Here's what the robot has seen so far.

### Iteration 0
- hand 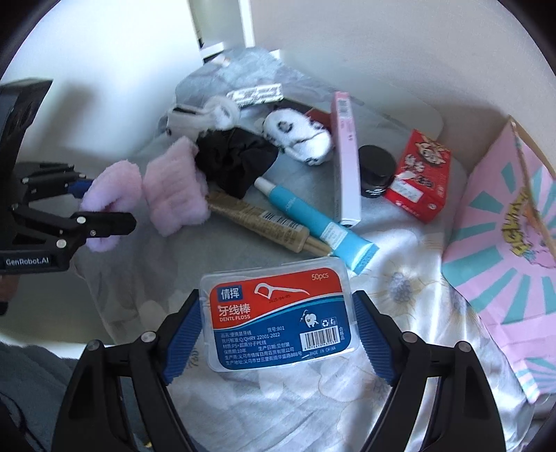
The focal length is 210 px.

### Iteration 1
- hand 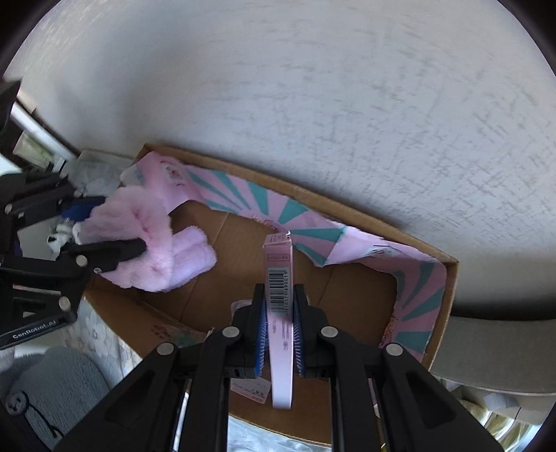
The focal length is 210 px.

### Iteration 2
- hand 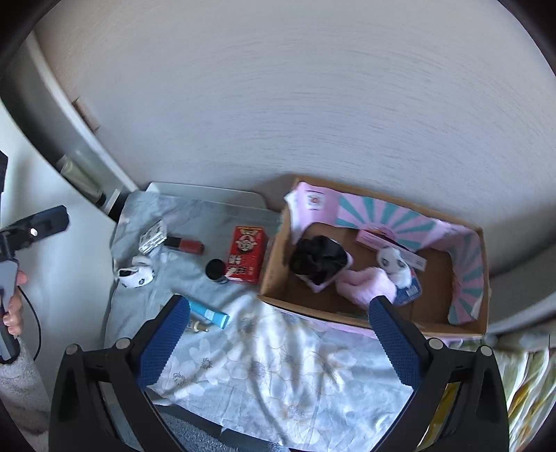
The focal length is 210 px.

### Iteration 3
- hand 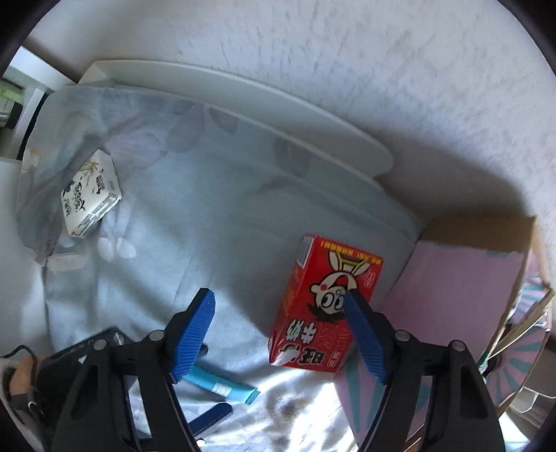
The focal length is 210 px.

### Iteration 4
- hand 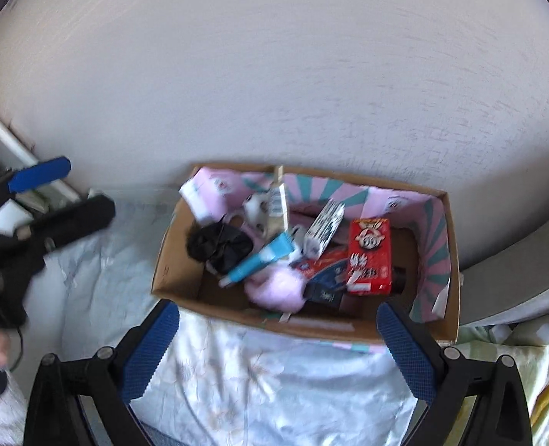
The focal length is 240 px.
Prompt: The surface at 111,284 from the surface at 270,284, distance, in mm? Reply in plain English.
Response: Roughly 308 millimetres.

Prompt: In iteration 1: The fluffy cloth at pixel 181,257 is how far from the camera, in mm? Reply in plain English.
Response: 204 millimetres from the camera.

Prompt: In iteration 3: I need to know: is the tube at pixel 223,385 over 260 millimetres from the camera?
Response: No

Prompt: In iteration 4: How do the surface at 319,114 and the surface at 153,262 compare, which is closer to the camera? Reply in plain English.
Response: Should be the surface at 319,114.

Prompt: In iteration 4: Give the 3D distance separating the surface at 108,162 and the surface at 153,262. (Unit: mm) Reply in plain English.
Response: 178 millimetres

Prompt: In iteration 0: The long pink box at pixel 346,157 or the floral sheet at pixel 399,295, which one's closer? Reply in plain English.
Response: Looks like the floral sheet.

